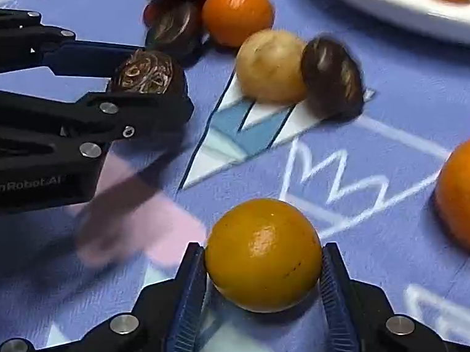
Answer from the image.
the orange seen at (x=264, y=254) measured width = 3.4 cm
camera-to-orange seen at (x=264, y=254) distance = 10.3 cm
